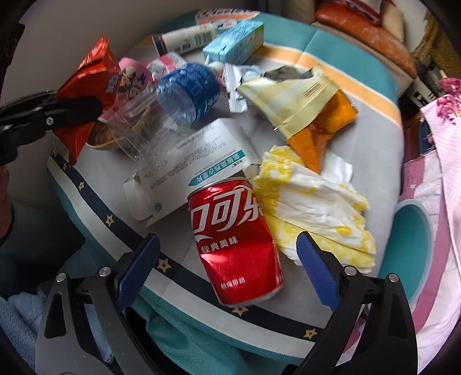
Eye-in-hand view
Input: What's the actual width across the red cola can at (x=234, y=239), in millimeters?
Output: Around 54 millimeters.
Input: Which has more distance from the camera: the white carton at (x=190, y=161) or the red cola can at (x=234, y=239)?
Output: The white carton.
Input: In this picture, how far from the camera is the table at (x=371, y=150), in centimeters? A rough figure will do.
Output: Around 17 centimeters.
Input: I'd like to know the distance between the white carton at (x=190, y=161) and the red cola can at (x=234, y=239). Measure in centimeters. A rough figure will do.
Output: Around 8 centimeters.
